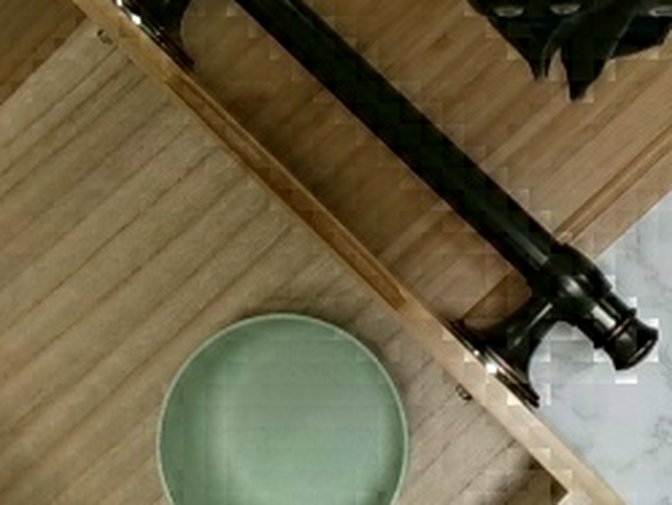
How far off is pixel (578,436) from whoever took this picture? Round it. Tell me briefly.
The depth at pixel (578,436) is 44cm.
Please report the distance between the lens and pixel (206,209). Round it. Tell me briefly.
Along the camera's viewing axis, pixel (206,209) is 44cm out.
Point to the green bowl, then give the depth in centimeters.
(282,436), 42cm
